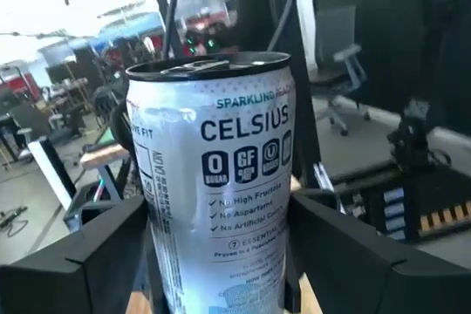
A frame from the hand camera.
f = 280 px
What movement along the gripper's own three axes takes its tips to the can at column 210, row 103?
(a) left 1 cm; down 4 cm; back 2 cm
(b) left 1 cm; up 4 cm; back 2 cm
b
